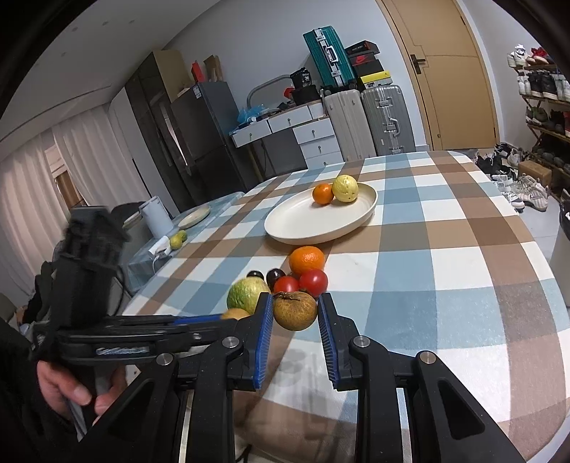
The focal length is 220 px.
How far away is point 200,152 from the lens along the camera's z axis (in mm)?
2278

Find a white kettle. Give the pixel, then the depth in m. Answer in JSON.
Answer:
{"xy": [154, 217], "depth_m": 1.111}

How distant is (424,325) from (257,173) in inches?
97.09

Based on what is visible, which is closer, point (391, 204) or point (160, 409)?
point (160, 409)

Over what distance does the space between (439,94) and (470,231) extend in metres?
2.299

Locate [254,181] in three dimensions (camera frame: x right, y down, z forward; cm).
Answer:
(-34.9, -56.3, 243.7)

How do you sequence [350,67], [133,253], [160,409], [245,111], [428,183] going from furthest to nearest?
[245,111]
[350,67]
[133,253]
[428,183]
[160,409]

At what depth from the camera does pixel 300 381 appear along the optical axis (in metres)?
0.150

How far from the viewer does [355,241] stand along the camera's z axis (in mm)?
291

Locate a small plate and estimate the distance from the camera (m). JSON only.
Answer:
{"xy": [194, 217], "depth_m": 1.098}

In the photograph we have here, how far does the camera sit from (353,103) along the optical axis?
1519 millimetres

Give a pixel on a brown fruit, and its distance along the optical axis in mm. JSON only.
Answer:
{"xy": [295, 310], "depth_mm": 120}

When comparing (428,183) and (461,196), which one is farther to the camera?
(428,183)

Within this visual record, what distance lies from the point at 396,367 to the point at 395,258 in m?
0.191

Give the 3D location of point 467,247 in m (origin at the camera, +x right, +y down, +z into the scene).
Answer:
(0.213, 0.015, 0.192)

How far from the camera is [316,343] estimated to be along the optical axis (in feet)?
0.587

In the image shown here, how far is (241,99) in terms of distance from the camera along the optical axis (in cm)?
224.7

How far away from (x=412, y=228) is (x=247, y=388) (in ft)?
0.935

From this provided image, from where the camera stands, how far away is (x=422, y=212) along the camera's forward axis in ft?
0.942

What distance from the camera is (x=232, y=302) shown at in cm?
21.8
